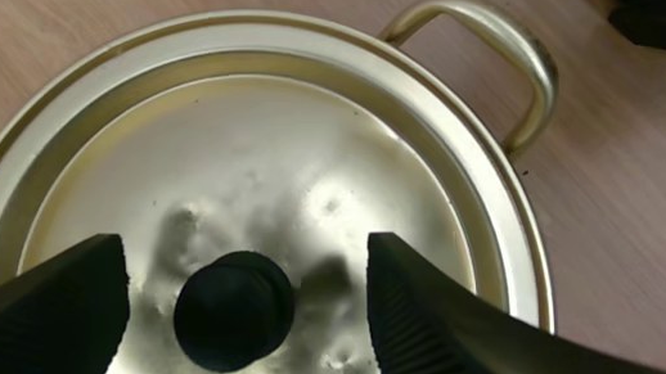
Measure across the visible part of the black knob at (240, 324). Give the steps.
Actual span ≈ 2.5 cm
Endpoints: (209, 264), (258, 359)
Span in the image = √((258 - 209)² + (359 - 264)²) = 107 px
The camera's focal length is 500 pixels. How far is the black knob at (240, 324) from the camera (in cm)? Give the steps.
Distance = focal length × actual span / span in the image = 500 × 2.5 / 107 = 11.7 cm
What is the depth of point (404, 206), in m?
0.152
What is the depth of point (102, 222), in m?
0.154
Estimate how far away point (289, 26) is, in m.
0.158
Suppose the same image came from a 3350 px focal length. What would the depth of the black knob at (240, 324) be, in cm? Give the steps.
Distance = focal length × actual span / span in the image = 3350 × 2.5 / 107 = 78.3 cm
